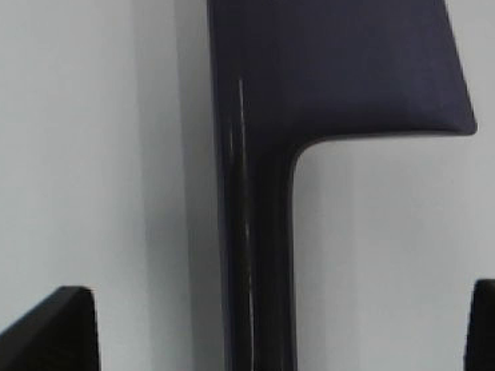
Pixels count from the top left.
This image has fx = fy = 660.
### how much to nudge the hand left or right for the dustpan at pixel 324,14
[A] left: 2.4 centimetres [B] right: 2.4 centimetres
B

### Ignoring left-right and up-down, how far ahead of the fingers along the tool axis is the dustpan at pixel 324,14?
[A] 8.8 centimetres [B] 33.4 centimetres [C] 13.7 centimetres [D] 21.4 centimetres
D

